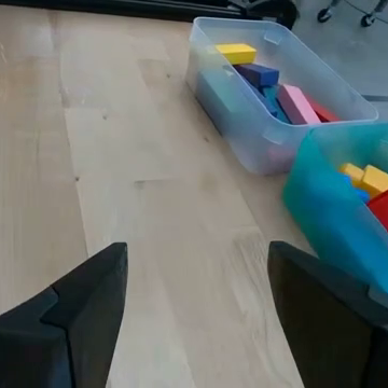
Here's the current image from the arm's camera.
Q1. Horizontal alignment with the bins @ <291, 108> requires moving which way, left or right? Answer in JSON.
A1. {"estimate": "right"}

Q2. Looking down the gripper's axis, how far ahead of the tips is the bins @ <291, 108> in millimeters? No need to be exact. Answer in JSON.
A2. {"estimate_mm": 258}

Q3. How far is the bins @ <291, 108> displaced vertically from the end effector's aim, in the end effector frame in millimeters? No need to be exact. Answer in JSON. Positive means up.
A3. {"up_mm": 15}

